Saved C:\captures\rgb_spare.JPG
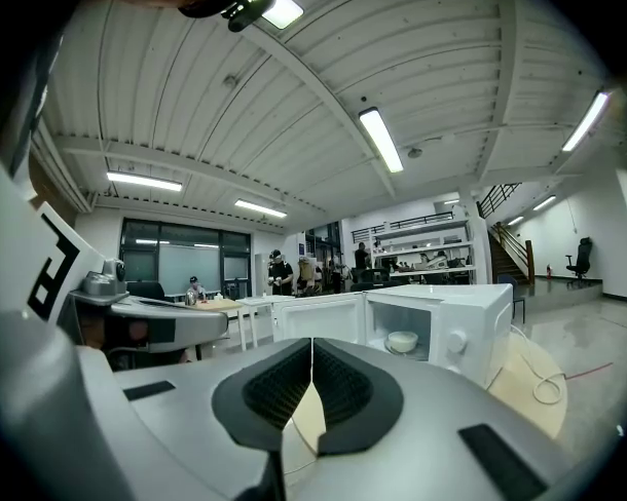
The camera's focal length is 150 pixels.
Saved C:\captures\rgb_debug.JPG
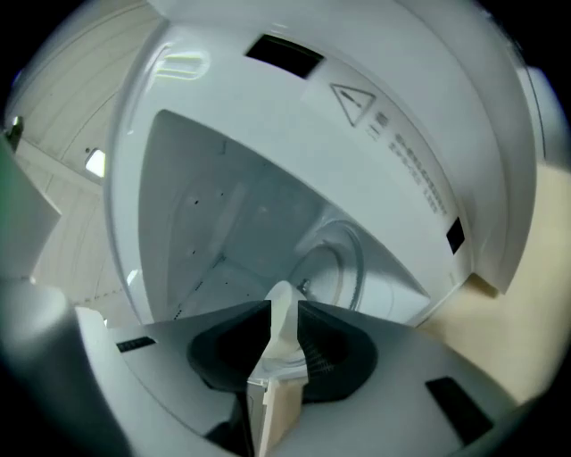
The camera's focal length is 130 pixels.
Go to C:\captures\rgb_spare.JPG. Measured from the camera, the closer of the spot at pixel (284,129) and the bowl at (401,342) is the bowl at (401,342).
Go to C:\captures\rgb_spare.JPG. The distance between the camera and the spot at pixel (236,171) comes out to 2.40 metres.
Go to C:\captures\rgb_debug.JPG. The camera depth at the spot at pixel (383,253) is 0.12 metres.
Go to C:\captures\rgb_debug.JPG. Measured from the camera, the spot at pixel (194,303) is 0.23 metres away.
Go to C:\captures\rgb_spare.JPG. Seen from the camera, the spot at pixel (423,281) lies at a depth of 2.93 metres.
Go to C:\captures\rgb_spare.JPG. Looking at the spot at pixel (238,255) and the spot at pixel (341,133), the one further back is the spot at pixel (238,255).
